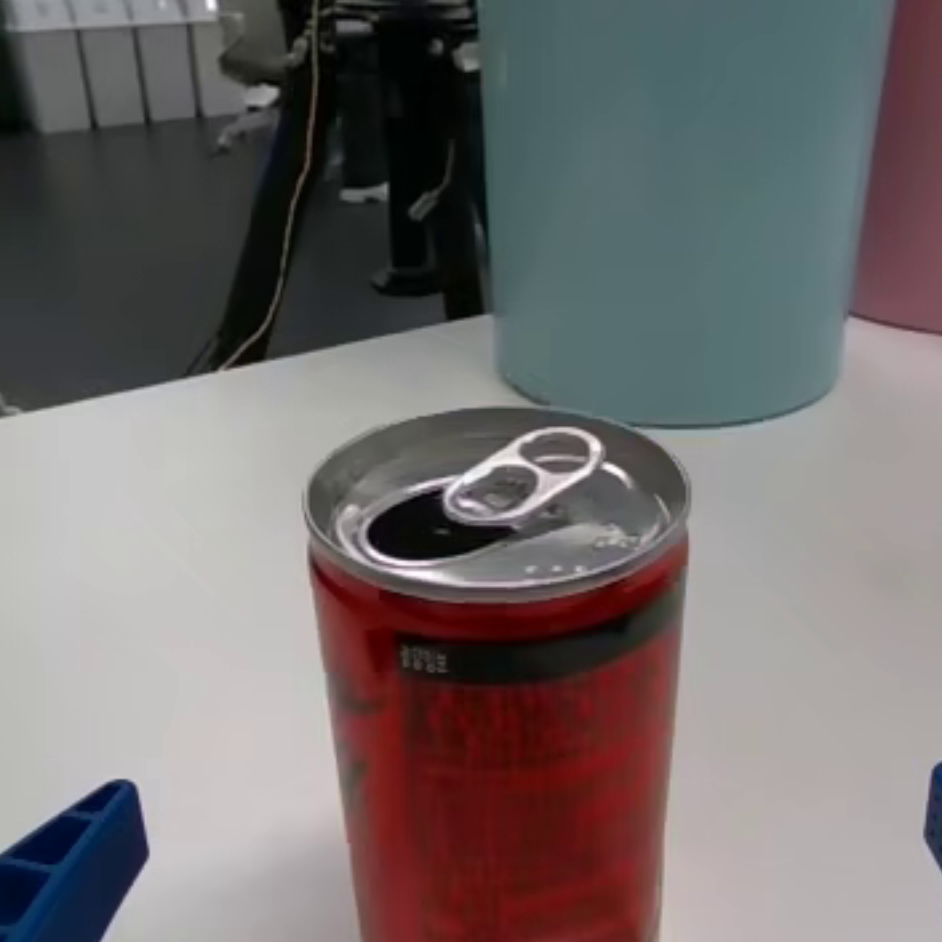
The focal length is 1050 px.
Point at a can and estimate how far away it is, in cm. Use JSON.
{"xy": [497, 641], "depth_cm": 12.5}
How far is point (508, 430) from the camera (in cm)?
16.1
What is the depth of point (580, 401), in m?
0.411
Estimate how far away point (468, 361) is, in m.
0.468
